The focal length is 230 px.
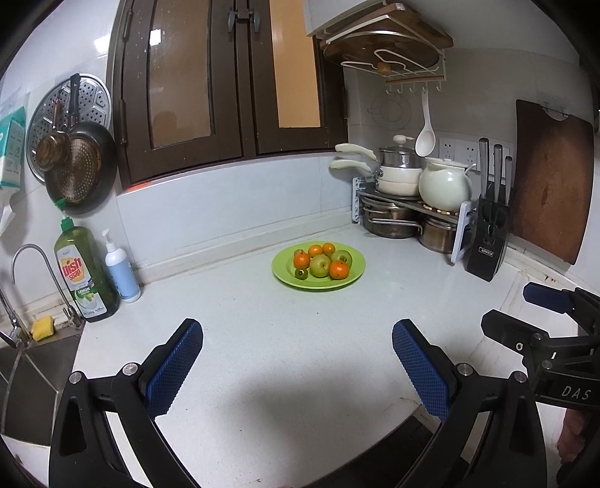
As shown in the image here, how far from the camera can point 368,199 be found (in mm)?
674

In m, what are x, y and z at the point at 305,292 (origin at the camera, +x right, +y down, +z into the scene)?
(0.015, 0.078, 0.473)

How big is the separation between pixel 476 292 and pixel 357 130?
25.27 inches

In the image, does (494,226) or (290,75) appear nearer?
(494,226)

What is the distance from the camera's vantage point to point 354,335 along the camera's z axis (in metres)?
0.356

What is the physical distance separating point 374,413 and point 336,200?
66.3 cm

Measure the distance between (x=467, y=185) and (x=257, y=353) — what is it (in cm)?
59.5

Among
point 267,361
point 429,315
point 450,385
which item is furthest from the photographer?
point 429,315

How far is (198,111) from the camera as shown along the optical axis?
517 millimetres

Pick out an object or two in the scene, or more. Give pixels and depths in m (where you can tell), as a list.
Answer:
- black knife block [487,246]: 0.417 m
- sink [33,360]
- small dark green fruit [300,273]: 0.507 m
- cream kettle [444,184]: 0.463 m
- green plate [353,276]: 0.481 m
- pump bottle [120,268]: 0.412 m

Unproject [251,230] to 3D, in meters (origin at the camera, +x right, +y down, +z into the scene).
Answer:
(-0.134, -0.070, 0.653)

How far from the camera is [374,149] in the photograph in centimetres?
73.5

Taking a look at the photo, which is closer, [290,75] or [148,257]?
[148,257]

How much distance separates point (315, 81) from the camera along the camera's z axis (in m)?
0.639

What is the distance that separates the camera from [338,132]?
73.9 centimetres

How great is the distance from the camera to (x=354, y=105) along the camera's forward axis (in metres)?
0.676

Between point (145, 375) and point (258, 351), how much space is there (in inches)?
11.64

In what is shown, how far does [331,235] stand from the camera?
734 mm
